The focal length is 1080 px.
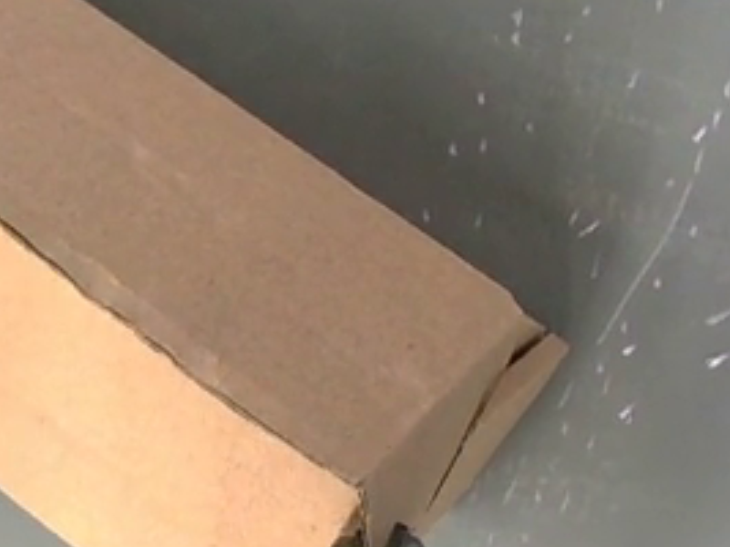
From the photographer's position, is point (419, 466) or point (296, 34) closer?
point (419, 466)

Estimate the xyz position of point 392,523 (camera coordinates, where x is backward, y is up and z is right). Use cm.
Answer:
(-16.6, -3.9, 0.4)

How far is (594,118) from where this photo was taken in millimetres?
234

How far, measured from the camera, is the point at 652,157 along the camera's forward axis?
230 mm

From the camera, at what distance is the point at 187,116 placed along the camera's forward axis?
0.183 meters

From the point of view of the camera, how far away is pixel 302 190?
178 millimetres

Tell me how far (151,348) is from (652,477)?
12.8 centimetres

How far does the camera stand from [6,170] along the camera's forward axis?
16.8 centimetres

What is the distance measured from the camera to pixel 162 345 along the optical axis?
154mm

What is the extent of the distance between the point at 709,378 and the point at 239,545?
11.8cm

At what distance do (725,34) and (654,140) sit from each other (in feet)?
0.082

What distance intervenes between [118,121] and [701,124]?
0.393ft

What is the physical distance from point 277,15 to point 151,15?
0.033 m

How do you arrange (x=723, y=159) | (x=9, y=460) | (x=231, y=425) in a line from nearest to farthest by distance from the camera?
(x=231, y=425)
(x=9, y=460)
(x=723, y=159)

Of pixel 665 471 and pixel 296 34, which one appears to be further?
pixel 296 34

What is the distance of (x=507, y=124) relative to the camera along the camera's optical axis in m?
0.240

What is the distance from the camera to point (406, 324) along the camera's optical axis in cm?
16.4

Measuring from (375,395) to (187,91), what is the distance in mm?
66

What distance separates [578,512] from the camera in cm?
24.0

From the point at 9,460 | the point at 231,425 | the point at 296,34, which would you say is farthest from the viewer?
the point at 296,34

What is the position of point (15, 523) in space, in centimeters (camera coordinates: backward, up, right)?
(-29.5, -7.0, -9.7)

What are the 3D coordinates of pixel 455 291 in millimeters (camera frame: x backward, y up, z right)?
(-170, -3, 14)
